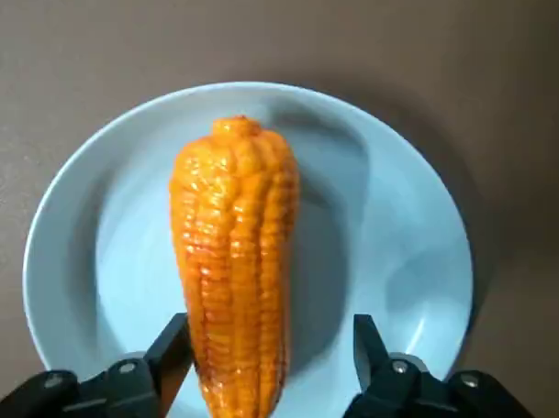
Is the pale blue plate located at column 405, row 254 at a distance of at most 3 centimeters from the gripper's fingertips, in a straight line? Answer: No.
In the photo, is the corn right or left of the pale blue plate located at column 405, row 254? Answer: left
